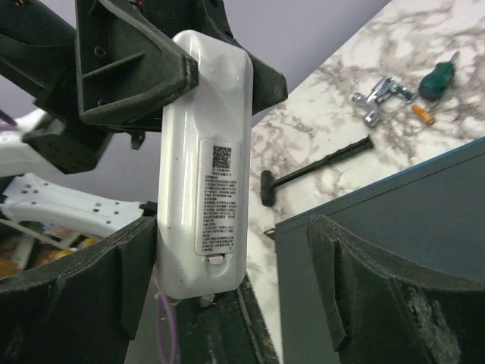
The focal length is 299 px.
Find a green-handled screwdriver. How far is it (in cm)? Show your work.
Pixel: (439, 79)
Edge pixels: (433, 70), (450, 81)
Span in pixels = √((450 - 433)² + (81 - 70)²) = 20 px
Actual span ≈ 2.8 cm
Depth = focal length × actual span / span in pixels = 299 × 2.8 / 20 = 41.9 cm
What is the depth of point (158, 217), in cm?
13.6
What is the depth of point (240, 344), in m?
0.410
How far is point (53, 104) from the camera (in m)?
0.259
